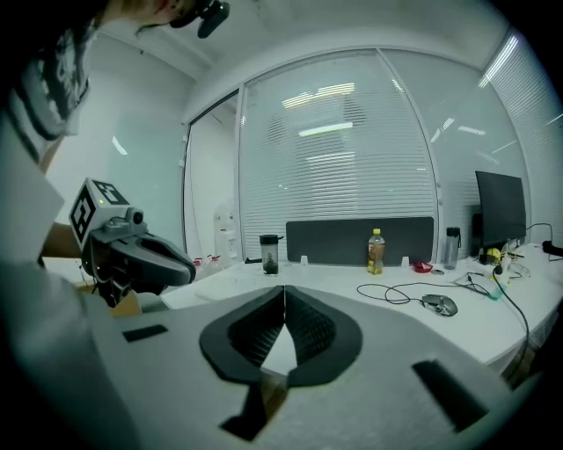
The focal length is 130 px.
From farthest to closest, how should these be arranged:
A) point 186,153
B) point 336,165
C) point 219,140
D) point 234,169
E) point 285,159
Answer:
point 219,140 → point 186,153 → point 234,169 → point 285,159 → point 336,165

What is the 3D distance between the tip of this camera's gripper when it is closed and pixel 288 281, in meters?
0.49

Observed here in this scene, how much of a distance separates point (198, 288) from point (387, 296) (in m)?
0.71

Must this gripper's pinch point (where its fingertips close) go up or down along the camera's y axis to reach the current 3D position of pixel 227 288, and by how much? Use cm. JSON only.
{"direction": "down", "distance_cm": 21.8}

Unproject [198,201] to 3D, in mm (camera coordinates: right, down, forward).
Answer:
(-1262, -300, 1785)

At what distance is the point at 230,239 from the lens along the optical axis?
2.01 meters

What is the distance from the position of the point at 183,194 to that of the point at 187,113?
3.831 feet

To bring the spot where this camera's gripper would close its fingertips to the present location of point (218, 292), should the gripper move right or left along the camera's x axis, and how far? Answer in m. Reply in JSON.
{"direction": "left", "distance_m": 0.238}

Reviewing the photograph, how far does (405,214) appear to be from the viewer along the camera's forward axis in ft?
1.76

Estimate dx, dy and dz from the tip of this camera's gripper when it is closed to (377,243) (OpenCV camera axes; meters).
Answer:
(0.428, 0.042, 0.401)

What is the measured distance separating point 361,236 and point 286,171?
57.6 cm

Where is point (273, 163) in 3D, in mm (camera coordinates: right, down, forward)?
(-62, -385, 838)

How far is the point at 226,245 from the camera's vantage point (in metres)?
1.97

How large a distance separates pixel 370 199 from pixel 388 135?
1.296 feet

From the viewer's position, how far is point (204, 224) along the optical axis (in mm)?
1878

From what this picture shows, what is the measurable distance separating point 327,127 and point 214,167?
197.4 cm

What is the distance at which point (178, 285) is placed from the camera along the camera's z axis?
0.12 metres

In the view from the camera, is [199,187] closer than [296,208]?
No

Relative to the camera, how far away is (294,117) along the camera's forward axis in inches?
30.17

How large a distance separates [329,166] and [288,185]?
26.9cm

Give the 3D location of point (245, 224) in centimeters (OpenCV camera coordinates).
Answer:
(-26.3, 2.1, 93.3)

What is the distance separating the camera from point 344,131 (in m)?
0.65

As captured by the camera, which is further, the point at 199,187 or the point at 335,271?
the point at 199,187

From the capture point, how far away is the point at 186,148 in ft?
4.49

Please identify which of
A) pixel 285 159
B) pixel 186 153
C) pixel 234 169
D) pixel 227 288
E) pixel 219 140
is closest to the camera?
pixel 227 288

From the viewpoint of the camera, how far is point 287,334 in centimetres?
26.1
